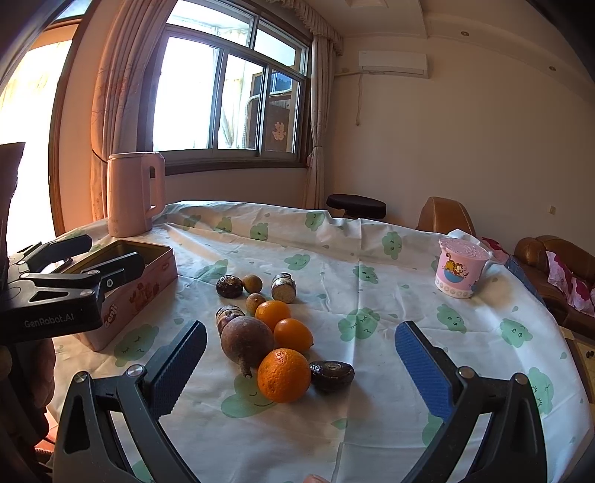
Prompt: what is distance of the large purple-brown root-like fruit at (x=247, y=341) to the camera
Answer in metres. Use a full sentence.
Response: As far as I can tell, the large purple-brown root-like fruit at (x=247, y=341) is 0.177 metres from the camera.

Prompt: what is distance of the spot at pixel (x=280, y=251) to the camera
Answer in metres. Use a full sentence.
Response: As far as I can tell, the spot at pixel (x=280, y=251) is 0.446 metres from the camera.

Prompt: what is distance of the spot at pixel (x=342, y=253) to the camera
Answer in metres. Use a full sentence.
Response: As far as I can tell, the spot at pixel (x=342, y=253) is 0.451 metres from the camera.

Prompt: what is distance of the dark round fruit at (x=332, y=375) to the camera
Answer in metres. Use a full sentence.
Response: As far as I can tell, the dark round fruit at (x=332, y=375) is 0.167 metres from the camera.

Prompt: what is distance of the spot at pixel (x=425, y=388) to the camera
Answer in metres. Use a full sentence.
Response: As far as I can tell, the spot at pixel (x=425, y=388) is 0.071 metres from the camera.

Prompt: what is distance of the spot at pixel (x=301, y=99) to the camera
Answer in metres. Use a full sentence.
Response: As far as I can tell, the spot at pixel (x=301, y=99) is 2.020 metres from the camera.

